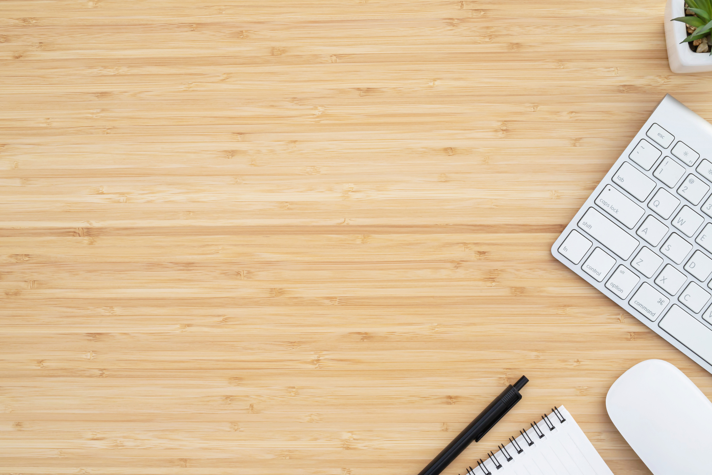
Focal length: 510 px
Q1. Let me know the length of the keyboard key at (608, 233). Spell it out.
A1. Thirty-nine millimetres.

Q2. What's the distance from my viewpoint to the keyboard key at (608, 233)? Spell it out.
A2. Three hundred twenty-five millimetres.

